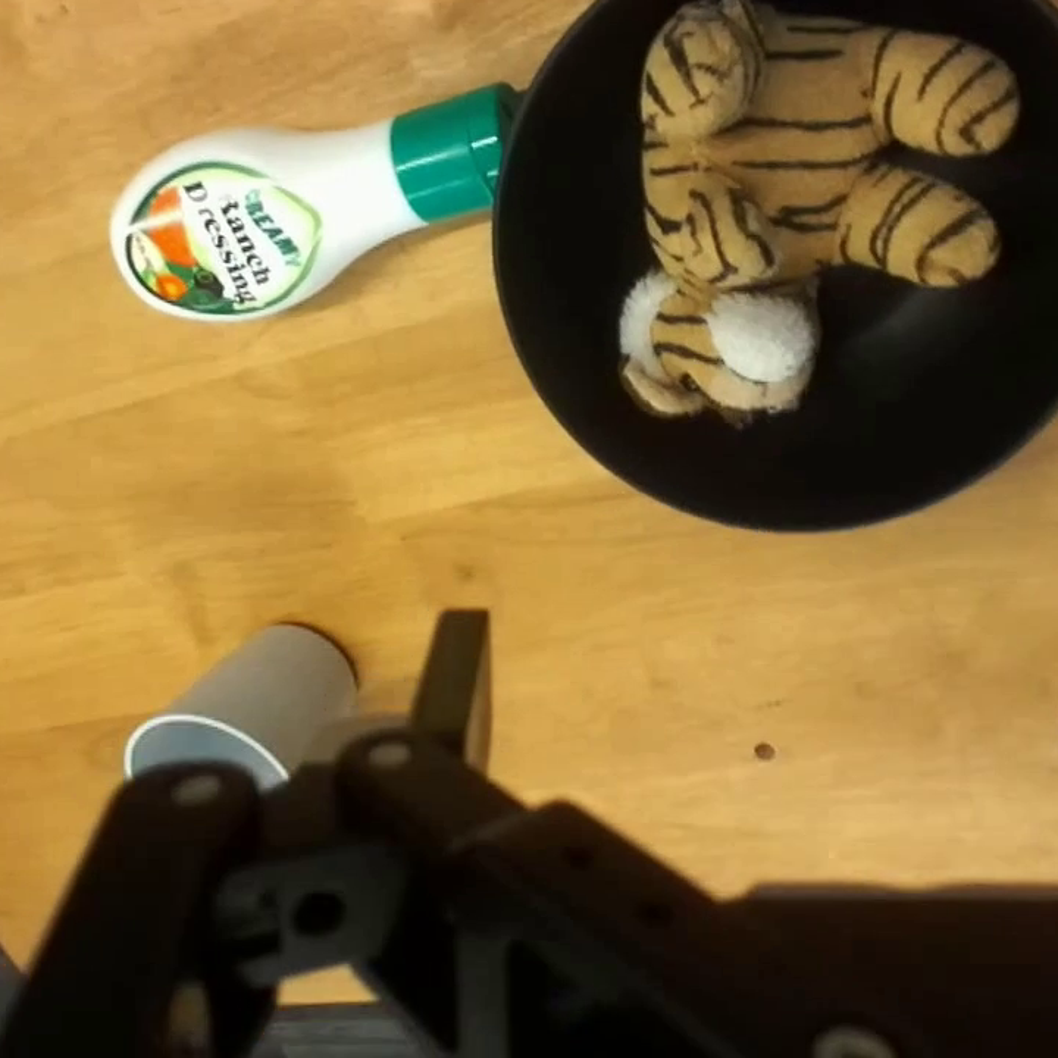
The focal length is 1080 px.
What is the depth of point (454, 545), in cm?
45.2
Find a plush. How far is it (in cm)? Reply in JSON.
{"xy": [791, 163], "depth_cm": 29.5}
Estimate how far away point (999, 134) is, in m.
0.282
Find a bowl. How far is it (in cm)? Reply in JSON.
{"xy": [894, 443], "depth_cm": 34.3}
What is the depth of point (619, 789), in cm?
49.8
